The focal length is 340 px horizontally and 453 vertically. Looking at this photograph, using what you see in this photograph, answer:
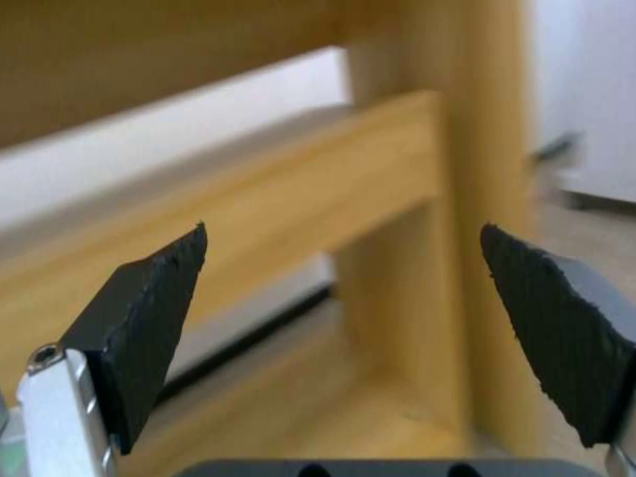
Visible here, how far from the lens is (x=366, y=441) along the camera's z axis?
54.5cm

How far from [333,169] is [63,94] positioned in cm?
41.3

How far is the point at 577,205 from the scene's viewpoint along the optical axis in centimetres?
112.5

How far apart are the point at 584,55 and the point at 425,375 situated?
0.912 m

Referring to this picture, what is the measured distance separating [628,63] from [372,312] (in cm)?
86.5

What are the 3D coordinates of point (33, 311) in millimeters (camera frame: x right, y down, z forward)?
(-218, 42, 256)

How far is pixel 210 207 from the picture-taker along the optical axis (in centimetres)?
30.4

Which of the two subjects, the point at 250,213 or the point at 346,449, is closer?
the point at 250,213

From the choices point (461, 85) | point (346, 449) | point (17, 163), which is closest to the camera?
point (461, 85)

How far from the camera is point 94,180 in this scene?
0.767 metres

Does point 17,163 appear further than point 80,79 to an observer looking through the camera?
Yes

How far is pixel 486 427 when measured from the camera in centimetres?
57.5

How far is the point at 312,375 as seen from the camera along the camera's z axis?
70.1cm

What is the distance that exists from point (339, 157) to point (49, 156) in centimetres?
71.1

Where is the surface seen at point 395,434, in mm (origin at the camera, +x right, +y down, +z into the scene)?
(125, 238, 541)

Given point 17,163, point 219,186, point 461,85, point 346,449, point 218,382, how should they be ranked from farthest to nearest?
point 218,382 > point 17,163 > point 346,449 > point 461,85 > point 219,186

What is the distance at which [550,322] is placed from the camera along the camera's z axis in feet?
0.299

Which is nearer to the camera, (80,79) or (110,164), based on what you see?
(80,79)

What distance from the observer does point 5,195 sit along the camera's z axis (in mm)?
701

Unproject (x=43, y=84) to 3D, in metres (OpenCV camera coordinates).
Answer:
(-0.382, -0.161, 0.466)

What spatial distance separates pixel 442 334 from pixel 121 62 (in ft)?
1.819

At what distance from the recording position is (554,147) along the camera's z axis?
1.577m

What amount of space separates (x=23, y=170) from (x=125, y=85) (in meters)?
0.386
